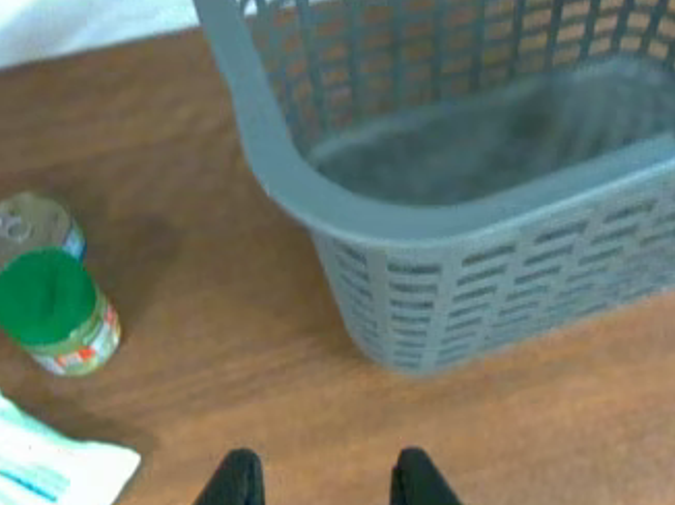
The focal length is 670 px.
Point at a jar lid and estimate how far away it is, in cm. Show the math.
Location: (42, 294)
Edges: (7, 332), (79, 260)
Apparent span = √((79 − 7)² + (332 − 260)²) = 102 px
Actual span ≈ 6.5 cm
Distance = focal length × actual span ÷ apparent span = 670 × 6.5 ÷ 102 = 42.7 cm
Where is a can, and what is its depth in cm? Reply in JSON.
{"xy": [32, 224], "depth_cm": 54.3}
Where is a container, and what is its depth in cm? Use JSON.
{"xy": [497, 38], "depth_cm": 56.0}
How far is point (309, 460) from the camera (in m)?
0.47
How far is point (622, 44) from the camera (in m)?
0.61
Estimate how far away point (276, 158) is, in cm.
25.8
